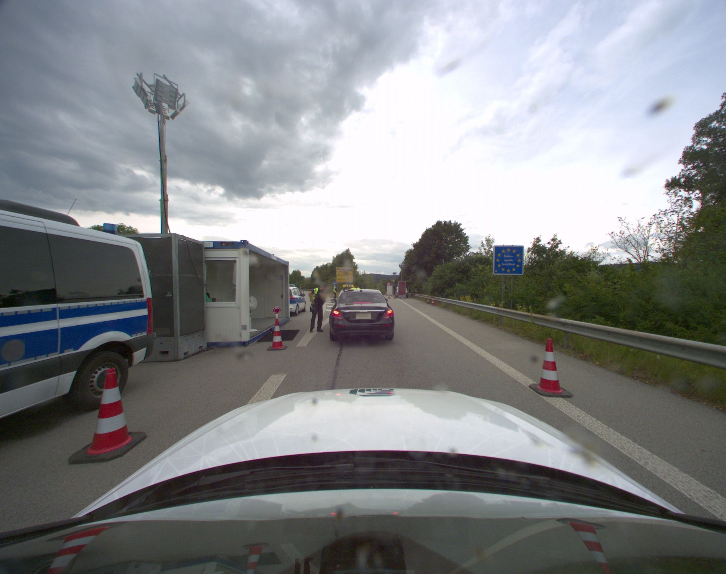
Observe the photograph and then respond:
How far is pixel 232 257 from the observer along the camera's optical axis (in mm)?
7247

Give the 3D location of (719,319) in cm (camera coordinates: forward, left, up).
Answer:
(575, -743, -72)

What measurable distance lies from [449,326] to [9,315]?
10.6 metres

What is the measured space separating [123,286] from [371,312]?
492 cm

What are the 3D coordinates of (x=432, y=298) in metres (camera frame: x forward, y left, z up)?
(24.61, -5.85, -1.19)

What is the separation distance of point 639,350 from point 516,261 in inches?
377

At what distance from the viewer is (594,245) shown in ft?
47.5

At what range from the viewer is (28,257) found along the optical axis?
3.84 meters

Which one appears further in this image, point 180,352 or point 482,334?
point 482,334

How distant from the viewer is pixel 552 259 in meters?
16.9

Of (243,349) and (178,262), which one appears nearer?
(178,262)

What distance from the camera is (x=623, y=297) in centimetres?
756

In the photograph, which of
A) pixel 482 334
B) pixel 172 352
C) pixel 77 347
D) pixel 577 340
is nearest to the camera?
pixel 77 347

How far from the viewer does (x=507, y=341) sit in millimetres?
7542

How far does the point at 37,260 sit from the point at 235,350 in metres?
3.84

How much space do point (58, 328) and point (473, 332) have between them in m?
9.38

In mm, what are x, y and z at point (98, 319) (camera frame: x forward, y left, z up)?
(3475, 3450, -423)

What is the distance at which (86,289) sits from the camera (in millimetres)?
3517

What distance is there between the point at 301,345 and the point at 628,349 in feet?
23.1

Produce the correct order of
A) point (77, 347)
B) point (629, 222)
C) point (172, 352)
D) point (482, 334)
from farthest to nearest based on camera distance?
1. point (629, 222)
2. point (482, 334)
3. point (172, 352)
4. point (77, 347)

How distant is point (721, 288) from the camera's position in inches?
232

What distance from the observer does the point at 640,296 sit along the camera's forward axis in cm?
730

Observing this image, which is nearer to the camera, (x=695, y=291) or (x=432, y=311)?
(x=695, y=291)
